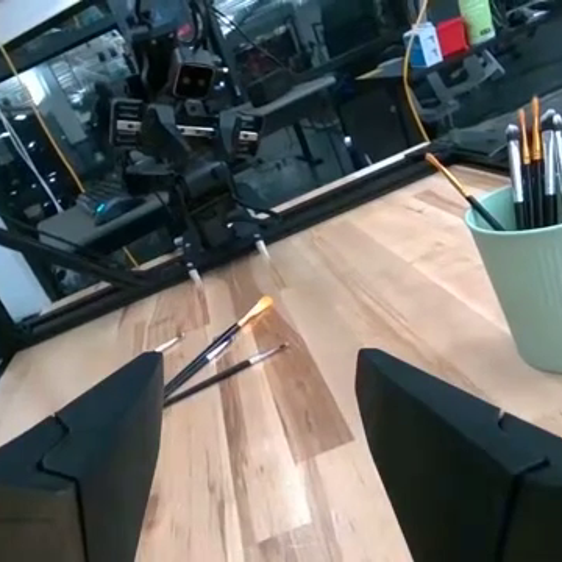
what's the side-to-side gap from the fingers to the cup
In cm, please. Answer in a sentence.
Relative to the jaws, the side-to-side position of the cup is 17.2 cm to the right.

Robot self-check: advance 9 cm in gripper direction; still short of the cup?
Yes

